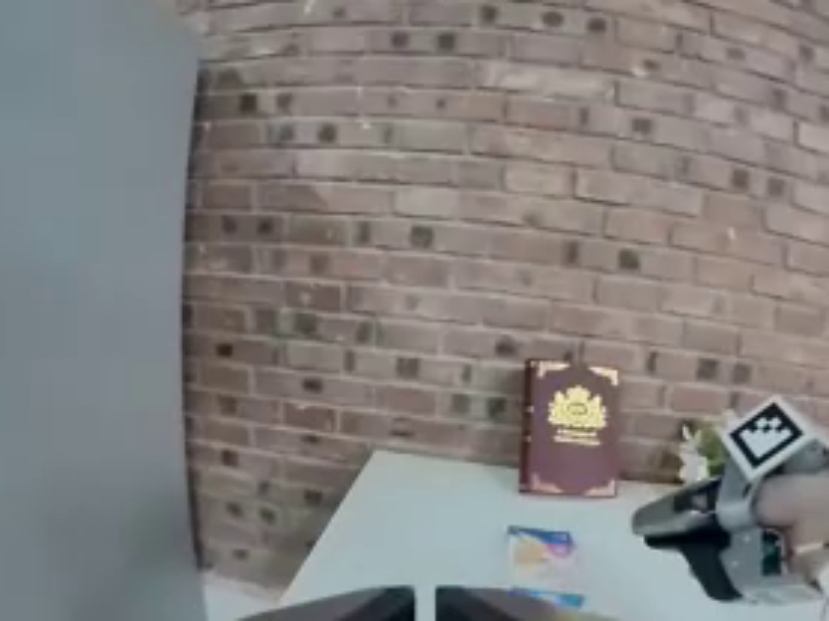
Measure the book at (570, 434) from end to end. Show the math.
Real size ~ 21.8 cm
Endpoints: (568, 493), (574, 362)
Apparent size = sqrt((574 - 568)**2 + (493 - 362)**2) = 131 px
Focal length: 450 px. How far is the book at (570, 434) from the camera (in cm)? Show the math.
Depth = focal length * real size / apparent size = 450 * 21.8 / 131 = 74.9 cm
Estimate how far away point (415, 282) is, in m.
0.784
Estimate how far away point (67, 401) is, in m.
0.514
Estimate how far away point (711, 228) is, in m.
0.705
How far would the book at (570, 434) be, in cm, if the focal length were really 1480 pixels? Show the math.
Depth = focal length * real size / apparent size = 1480 * 21.8 / 131 = 246.3 cm
